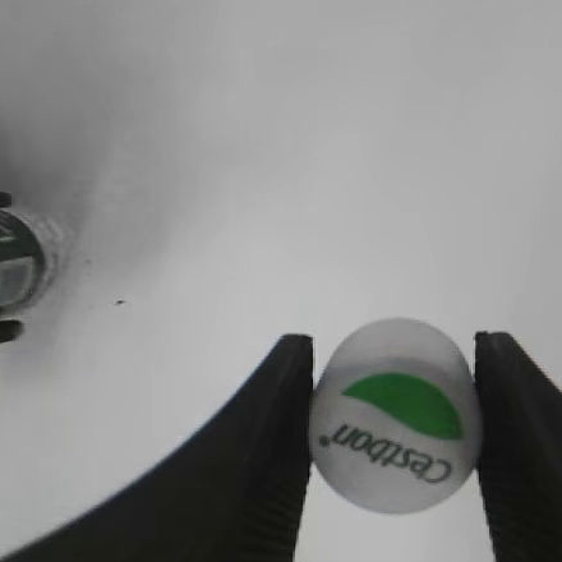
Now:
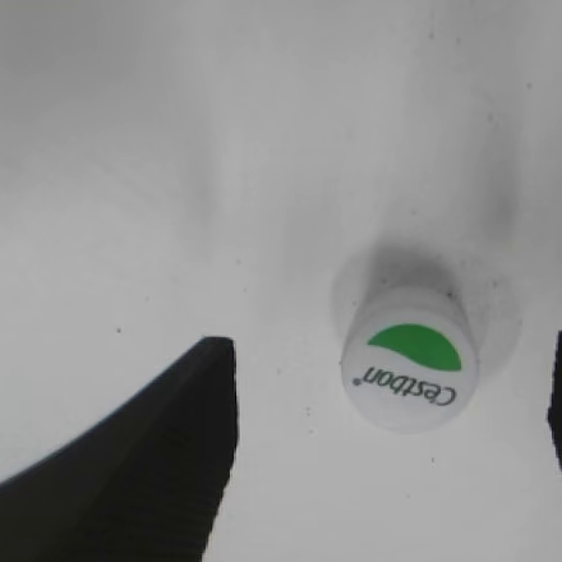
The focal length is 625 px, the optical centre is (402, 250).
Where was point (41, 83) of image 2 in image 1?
[268, 179]
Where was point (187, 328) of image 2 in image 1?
[319, 287]
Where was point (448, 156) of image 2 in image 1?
[436, 210]
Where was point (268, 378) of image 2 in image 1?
[354, 311]
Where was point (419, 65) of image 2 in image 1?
[424, 174]
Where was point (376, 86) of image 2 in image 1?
[407, 182]
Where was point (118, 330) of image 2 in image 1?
[287, 288]
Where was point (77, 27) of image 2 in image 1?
[287, 157]
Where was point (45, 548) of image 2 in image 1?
on the gripper
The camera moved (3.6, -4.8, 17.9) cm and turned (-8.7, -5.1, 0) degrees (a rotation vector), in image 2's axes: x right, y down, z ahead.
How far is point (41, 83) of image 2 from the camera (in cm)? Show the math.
Match in image 1: (268, 179)
Lens distortion: small
Without the rotation = (268, 179) rotated by (8.7, 5.1, 0) degrees = (322, 82)
Parallax in x = 322 - 41 = 281 px
Pixels from centre = 322 - 402 = -80 px
Depth = (focal length * move right - pixels from centre * move ahead) / parallax = (625 * 3.6 - (-80) * 17.9) / 281 = (2250 - (-1432)) / 281 = 3682 / 281 = 13.1 cm
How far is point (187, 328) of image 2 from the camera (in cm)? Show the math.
Match in image 1: (319, 287)
Lens distortion: small
Without the rotation = (319, 287) rotated by (8.7, 5.1, 0) degrees = (375, 192)
Parallax in x = 375 - 187 = 188 px
Pixels from centre = 375 - 402 = -27 px
Depth = (focal length * move right - pixels from centre * move ahead) / parallax = (625 * 3.6 - (-27) * 17.9) / 188 = (2250 - (-483.3)) / 188 = 2733.3 / 188 = 14.5 cm
